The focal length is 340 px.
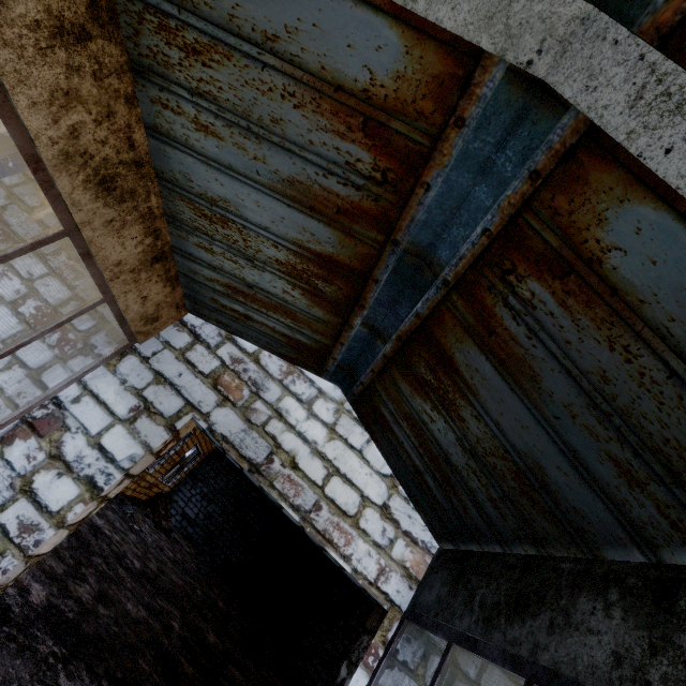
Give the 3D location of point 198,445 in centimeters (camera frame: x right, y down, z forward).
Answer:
(-711, 505, 1692)

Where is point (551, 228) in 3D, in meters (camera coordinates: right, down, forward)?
(0.84, -0.46, 1.38)

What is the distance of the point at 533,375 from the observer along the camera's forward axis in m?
1.71

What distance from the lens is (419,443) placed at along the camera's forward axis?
2.82 metres

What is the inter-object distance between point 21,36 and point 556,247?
232 centimetres

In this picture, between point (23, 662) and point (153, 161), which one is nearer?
point (153, 161)

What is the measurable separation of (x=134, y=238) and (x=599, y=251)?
9.09 feet

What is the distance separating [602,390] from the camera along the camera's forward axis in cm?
146

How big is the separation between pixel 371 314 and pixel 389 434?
1250 mm

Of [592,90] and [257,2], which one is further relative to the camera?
[257,2]

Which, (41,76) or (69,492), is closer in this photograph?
(41,76)

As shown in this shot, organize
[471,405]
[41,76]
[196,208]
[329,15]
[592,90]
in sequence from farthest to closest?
[196,208] > [471,405] > [41,76] > [329,15] > [592,90]

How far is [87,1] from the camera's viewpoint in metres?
1.46

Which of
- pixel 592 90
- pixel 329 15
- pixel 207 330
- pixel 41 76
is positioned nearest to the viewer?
pixel 592 90

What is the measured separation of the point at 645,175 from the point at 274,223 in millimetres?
1823

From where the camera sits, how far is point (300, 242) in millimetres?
2275

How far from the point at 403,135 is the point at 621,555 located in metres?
2.26

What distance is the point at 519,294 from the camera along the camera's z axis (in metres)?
1.61

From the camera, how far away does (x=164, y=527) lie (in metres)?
14.0

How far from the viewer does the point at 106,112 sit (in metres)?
1.79

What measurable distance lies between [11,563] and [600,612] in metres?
3.67

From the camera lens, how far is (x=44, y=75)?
1.51 meters

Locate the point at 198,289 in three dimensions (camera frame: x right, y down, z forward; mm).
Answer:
(-1363, -502, 3242)
